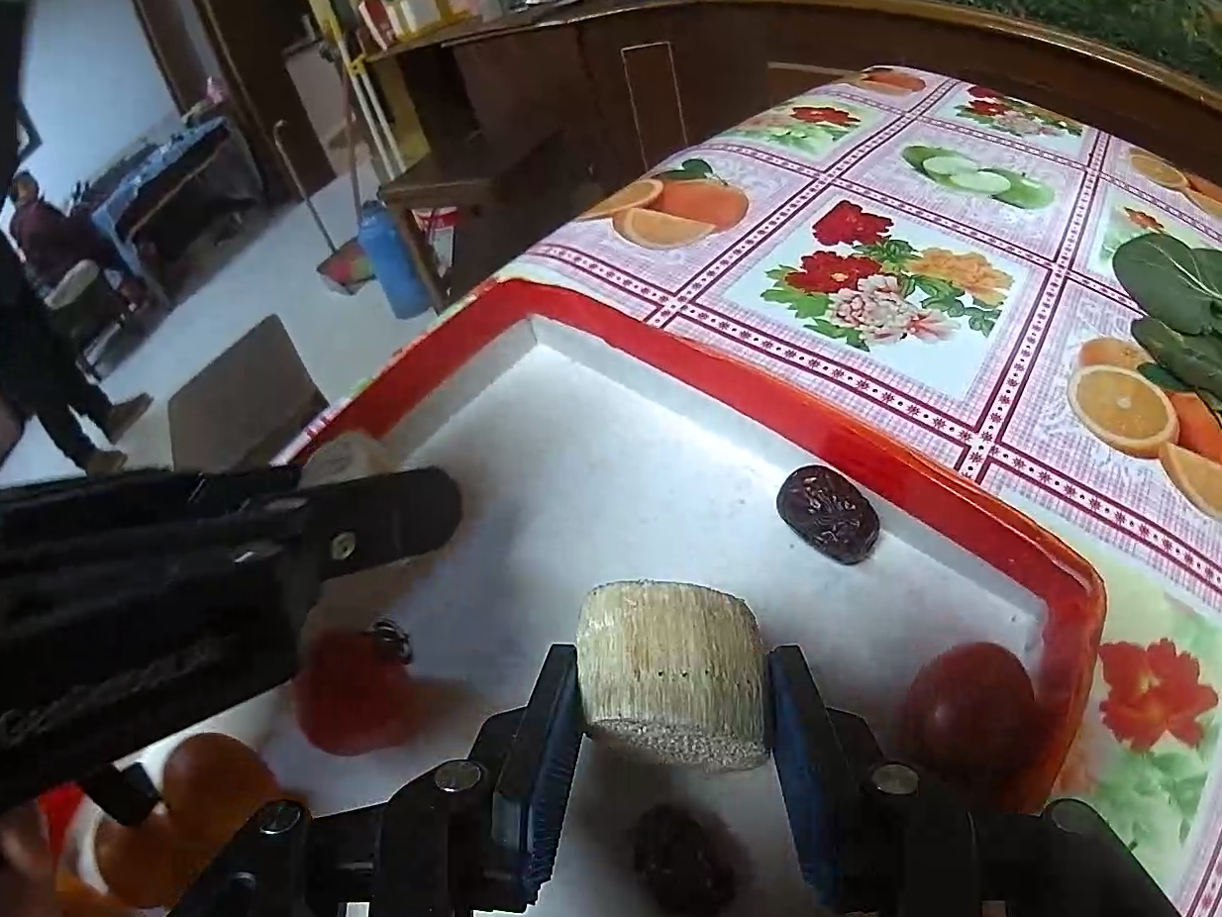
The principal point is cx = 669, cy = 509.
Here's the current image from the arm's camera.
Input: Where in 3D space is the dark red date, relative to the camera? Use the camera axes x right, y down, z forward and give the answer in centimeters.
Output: (3.9, 0.2, 14.3)
